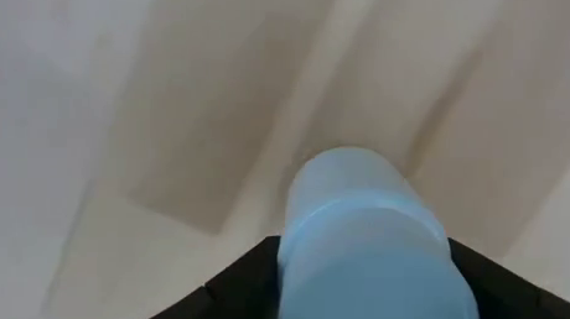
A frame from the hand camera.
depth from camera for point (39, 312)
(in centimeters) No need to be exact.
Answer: 16 cm
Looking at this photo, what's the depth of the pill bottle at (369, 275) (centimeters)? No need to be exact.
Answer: 7 cm
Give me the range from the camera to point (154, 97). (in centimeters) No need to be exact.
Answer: 14 cm
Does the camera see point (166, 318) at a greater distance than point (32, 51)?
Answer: no
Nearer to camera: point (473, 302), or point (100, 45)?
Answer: point (473, 302)
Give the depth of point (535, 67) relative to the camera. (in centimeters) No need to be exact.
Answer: 13 cm
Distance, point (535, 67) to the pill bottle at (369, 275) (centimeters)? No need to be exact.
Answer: 10 cm
